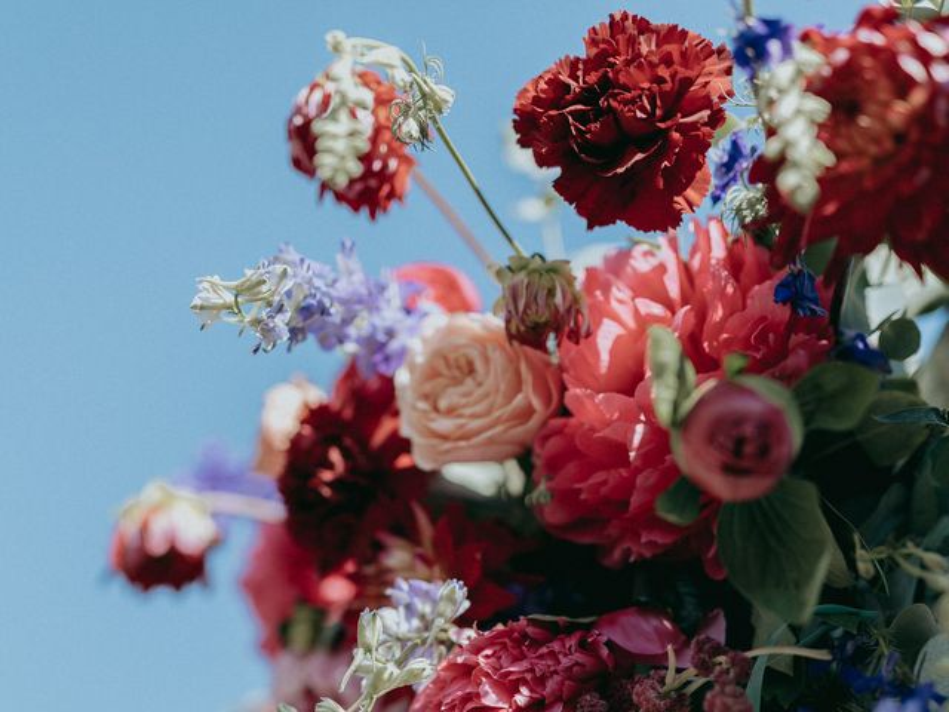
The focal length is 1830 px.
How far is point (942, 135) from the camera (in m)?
0.531
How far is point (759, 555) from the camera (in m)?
0.591
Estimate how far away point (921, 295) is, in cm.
79.7
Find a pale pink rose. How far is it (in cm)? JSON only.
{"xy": [473, 392], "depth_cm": 79.1}
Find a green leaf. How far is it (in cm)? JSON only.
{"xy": [777, 549], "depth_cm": 58.8}
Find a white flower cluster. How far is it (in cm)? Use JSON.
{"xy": [795, 126], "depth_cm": 52.9}
